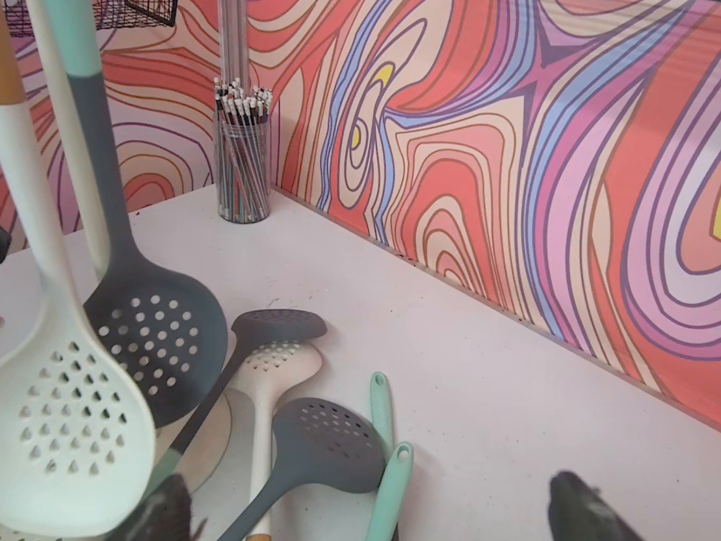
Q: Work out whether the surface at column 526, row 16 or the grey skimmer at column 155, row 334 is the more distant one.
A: surface at column 526, row 16
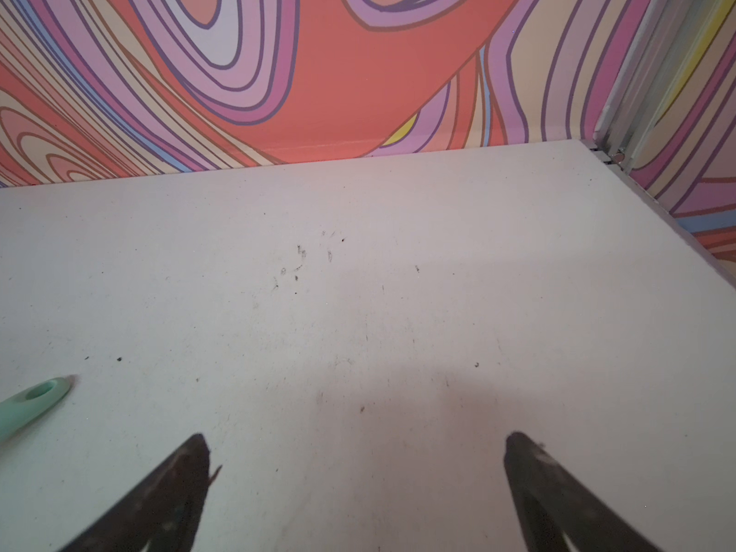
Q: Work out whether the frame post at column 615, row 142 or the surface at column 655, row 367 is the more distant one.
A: frame post at column 615, row 142
